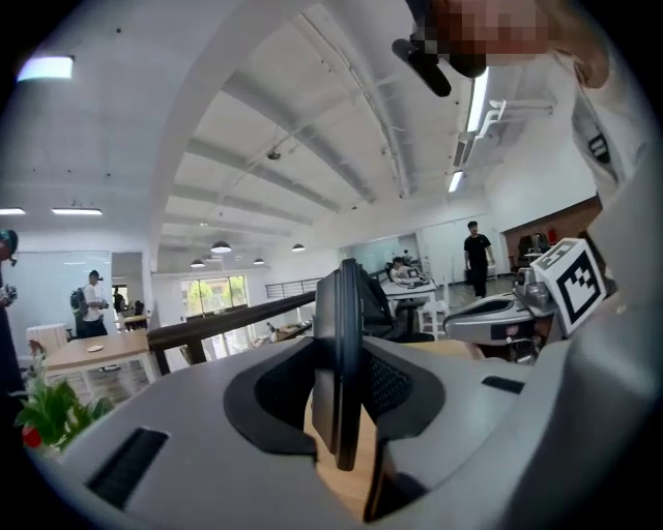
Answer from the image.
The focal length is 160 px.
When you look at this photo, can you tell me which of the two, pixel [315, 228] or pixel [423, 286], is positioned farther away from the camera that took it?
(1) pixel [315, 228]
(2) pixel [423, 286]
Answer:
1
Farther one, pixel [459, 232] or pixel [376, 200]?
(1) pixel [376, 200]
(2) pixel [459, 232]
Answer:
1
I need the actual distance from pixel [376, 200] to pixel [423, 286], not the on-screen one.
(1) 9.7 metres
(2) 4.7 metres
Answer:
2
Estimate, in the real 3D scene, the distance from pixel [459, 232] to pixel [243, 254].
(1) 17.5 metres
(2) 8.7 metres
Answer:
2
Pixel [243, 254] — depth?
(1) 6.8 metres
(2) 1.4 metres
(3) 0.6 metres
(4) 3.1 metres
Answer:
1
